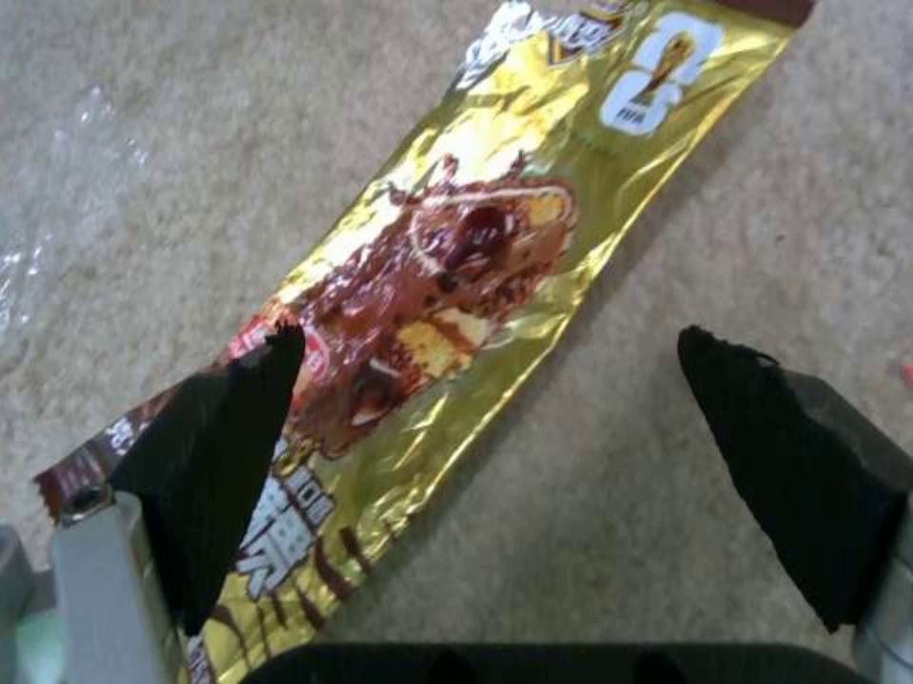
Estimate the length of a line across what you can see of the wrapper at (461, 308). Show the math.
Physical size ≈ 6.4 cm
Edges: (344, 214), (534, 367)
Apparent size = sqrt((534 - 344)^2 + (367 - 214)^2) = 244 px
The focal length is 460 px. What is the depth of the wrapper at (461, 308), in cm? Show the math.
Distance = focal length * physical size / apparent size = 460 * 6.4 / 244 = 12.1 cm
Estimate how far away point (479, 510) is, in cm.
11.6
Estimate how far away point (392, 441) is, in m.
0.114
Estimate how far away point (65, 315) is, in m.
0.150
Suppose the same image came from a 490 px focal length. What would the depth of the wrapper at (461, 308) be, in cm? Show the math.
Distance = focal length * physical size / apparent size = 490 * 6.4 / 244 = 12.9 cm
